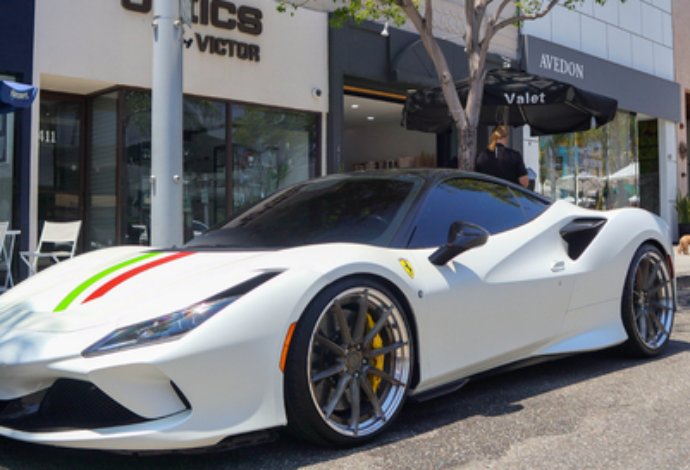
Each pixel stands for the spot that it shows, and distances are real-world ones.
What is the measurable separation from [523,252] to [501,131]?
13.7ft

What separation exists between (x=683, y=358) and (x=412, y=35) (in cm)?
900

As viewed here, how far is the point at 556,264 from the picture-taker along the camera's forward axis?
442 cm

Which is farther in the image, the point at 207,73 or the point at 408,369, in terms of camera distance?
the point at 207,73

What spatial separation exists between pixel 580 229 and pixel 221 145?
6643mm

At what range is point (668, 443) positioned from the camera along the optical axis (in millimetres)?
3258

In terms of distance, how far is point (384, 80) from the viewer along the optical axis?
498 inches

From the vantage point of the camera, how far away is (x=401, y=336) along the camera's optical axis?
3.49m

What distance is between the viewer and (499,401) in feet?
13.2

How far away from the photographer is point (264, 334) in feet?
9.72

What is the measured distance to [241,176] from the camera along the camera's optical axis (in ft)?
35.7

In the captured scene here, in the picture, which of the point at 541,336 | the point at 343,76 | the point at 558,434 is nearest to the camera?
the point at 558,434

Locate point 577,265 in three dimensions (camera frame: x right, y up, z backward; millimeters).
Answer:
(1353, -178, -4549)

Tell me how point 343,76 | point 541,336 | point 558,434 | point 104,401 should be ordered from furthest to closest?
point 343,76, point 541,336, point 558,434, point 104,401

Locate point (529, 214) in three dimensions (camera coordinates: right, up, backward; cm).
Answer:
(110, 13, -464)

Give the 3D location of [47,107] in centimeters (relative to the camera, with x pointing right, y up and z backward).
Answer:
(-381, 163, -954)

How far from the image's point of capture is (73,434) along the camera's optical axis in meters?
2.76

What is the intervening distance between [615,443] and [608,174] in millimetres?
16737

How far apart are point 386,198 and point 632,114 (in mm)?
17115

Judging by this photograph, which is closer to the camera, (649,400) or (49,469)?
(49,469)

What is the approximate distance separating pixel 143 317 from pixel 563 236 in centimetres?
274

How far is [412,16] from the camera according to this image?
9107 mm

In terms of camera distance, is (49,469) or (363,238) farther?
(363,238)
